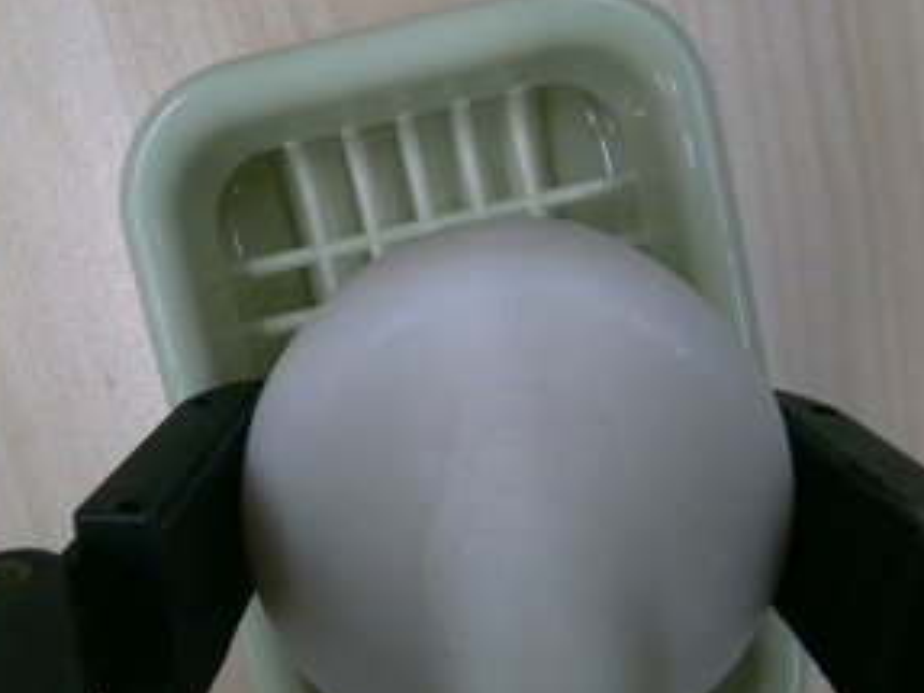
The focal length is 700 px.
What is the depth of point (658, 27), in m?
0.094
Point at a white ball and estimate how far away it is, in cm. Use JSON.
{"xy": [519, 475], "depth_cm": 6.9}
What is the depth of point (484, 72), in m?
0.097
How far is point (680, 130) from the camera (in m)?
0.096
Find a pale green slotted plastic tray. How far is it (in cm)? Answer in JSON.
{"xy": [510, 107], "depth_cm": 10.8}
